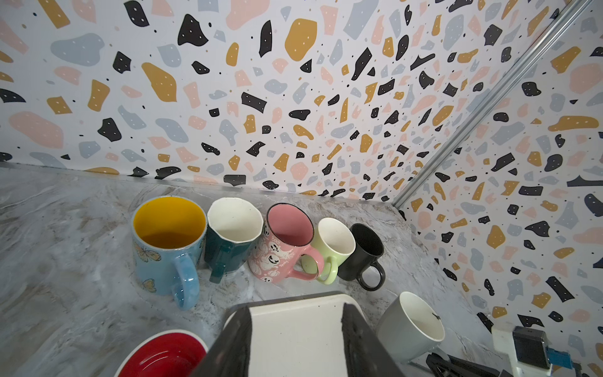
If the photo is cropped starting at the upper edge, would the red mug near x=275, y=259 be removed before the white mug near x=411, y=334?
Yes

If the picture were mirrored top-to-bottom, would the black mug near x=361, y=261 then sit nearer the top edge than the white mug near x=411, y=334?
No

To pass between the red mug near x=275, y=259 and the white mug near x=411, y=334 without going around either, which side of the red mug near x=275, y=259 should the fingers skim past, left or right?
Right

